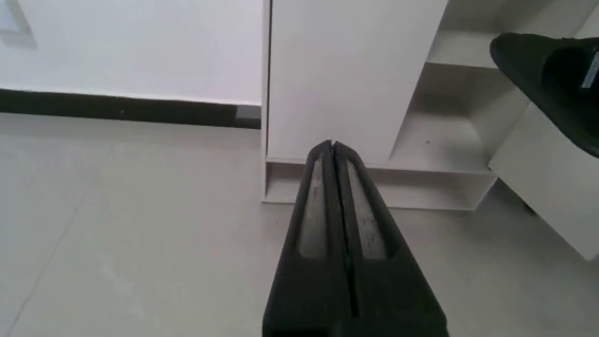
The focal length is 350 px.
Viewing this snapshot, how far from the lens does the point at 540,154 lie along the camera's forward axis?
52.9 centimetres

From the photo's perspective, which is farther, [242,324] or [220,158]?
[220,158]

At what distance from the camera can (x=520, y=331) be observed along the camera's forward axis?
0.555 metres

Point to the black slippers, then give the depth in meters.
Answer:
(574, 63), 0.281 meters

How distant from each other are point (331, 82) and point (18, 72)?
671 millimetres

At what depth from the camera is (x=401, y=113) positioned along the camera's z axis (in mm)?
534

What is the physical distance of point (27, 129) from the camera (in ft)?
2.453

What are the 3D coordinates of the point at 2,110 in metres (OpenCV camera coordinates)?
(-0.659, -0.129, 0.765)

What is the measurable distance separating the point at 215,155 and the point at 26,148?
383 millimetres

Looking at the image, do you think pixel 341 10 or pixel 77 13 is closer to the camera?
pixel 341 10

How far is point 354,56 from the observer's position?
0.464 meters

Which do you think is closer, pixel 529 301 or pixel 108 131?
pixel 529 301

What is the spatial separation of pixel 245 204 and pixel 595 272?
685mm

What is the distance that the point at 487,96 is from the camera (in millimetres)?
650

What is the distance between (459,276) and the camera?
2.014 ft

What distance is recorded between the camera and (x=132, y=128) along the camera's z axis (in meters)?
0.777

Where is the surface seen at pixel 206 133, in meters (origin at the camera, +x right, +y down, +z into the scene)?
(-0.215, -0.080, 0.791)

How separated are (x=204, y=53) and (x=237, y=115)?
6.13 inches
